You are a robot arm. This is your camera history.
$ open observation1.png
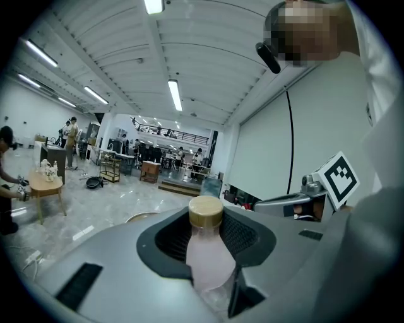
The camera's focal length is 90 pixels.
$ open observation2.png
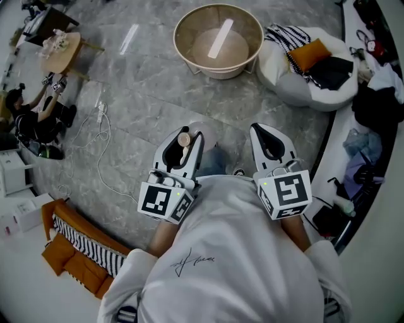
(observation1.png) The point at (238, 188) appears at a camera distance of 2.0m.
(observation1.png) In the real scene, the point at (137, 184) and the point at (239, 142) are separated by 3.3m, point to point.
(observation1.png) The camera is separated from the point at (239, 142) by 2.5m.
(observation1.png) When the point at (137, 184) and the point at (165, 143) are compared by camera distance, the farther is the point at (165, 143).
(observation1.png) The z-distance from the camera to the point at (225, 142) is 3.2m.
